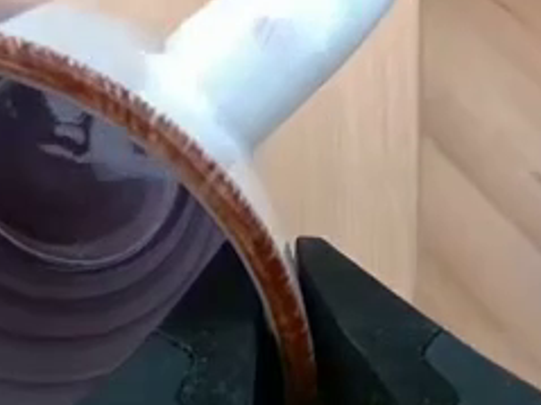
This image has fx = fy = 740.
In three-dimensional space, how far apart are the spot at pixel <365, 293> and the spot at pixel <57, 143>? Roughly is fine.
around 7 cm

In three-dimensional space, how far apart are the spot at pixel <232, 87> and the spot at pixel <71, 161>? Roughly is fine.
around 4 cm

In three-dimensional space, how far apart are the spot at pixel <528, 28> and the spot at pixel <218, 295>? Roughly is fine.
around 32 cm

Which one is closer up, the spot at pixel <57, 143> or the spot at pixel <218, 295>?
the spot at pixel <218, 295>

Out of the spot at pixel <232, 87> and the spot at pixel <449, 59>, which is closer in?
the spot at pixel <232, 87>

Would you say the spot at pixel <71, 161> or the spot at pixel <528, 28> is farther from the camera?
the spot at pixel <528, 28>

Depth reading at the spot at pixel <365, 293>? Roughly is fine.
around 9 cm

